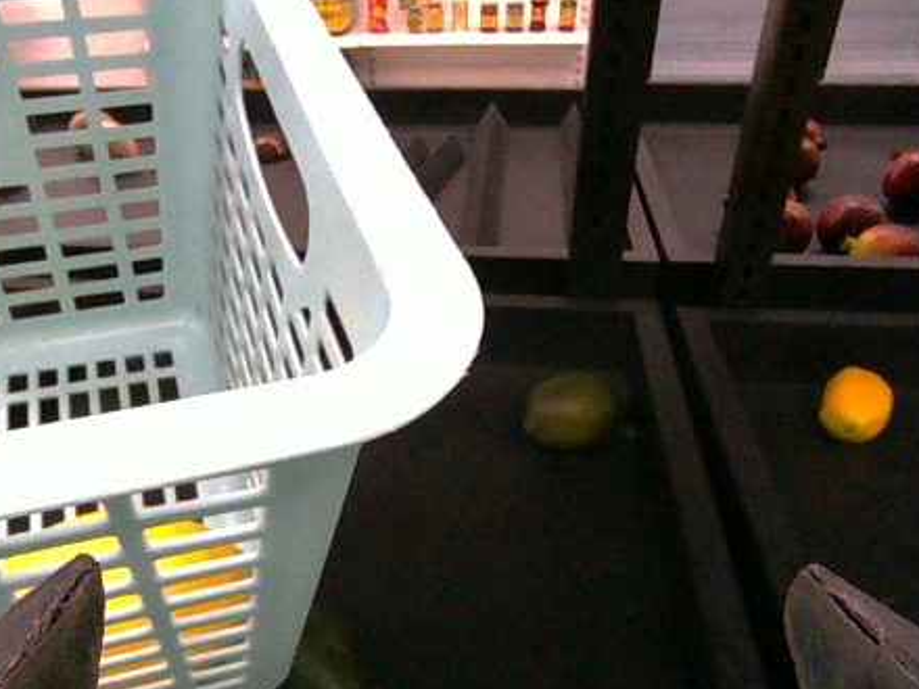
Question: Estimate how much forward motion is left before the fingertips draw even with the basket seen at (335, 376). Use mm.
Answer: 56 mm

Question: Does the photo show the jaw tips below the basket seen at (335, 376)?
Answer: yes

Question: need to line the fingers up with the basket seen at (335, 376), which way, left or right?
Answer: left

